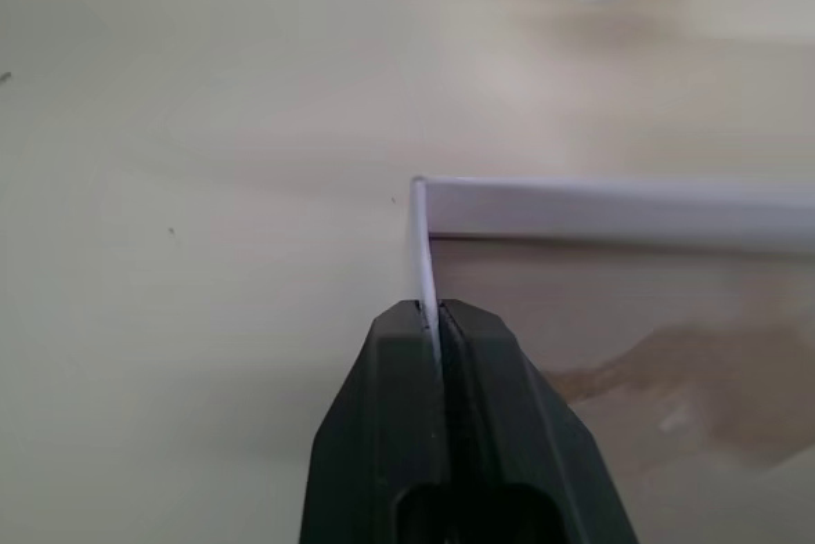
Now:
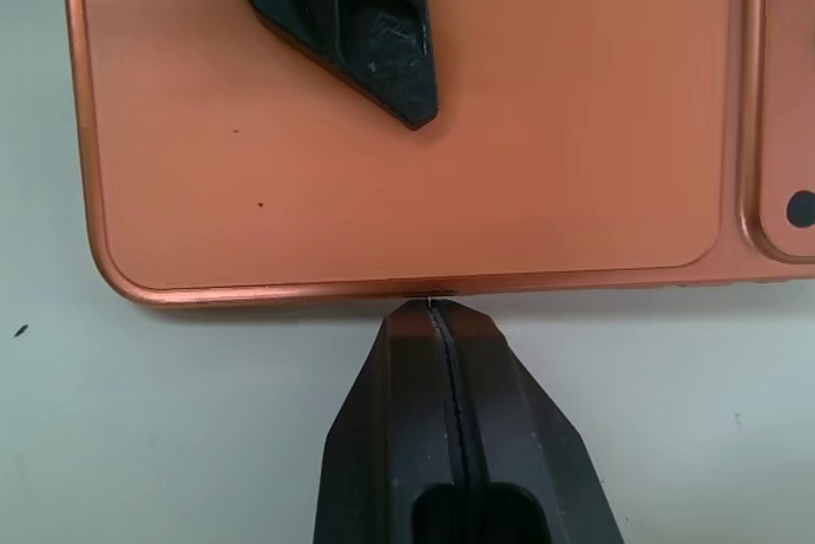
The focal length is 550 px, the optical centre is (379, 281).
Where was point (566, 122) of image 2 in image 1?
out of view
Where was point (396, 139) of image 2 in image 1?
out of view
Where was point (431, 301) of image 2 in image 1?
on the gripper
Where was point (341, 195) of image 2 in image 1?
out of view
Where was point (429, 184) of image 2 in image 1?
out of view
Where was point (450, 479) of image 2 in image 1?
on the gripper
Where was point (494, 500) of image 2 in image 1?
on the gripper
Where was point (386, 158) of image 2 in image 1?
out of view
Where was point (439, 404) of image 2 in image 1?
on the gripper
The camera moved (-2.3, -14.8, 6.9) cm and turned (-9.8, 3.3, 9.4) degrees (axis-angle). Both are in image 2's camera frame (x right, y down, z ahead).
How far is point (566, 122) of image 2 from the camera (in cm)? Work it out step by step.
Same point in image 1: out of view, so can't triangulate
Estimated depth ≈ 9.0 cm
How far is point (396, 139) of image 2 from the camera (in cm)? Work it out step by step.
Same point in image 1: out of view, so can't triangulate
Estimated depth ≈ 8.9 cm
